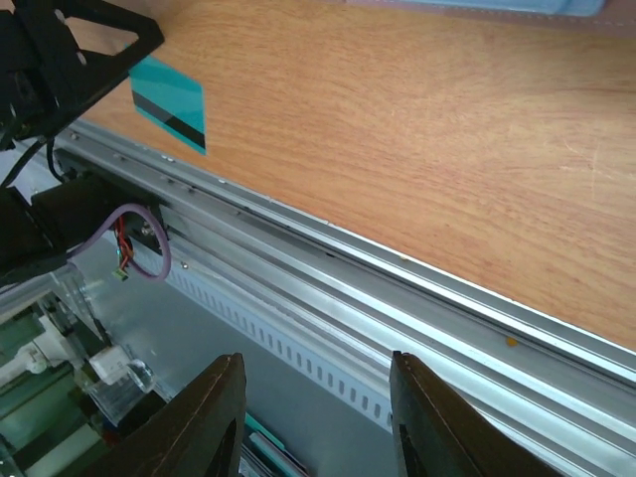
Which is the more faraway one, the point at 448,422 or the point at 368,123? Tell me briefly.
My answer is the point at 368,123.
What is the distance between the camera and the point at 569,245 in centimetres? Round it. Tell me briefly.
It's about 15 centimeters away.
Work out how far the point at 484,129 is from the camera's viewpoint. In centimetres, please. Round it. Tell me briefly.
Its depth is about 15 centimeters.
